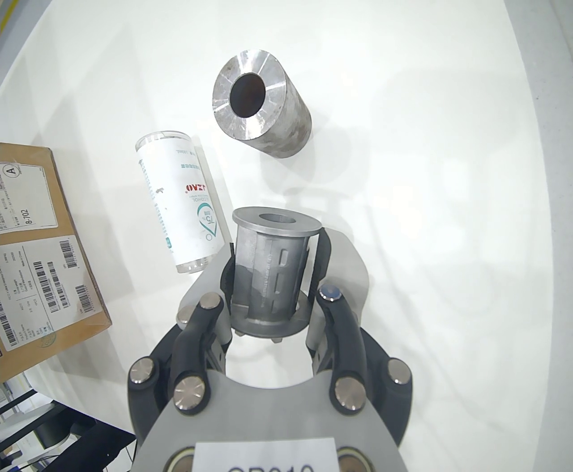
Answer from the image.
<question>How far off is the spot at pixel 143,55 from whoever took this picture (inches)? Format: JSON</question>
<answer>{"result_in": 6.6}</answer>
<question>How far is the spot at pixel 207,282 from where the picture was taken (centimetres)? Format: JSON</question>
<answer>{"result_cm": 9.7}</answer>
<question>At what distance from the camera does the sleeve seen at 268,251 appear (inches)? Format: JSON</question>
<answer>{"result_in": 3.8}</answer>
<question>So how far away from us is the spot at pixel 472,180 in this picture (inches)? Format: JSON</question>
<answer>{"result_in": 4.4}</answer>
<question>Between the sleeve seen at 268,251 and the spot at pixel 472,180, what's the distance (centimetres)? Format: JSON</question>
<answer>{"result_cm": 11.6}</answer>
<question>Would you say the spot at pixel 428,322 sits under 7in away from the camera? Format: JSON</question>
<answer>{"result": true}</answer>
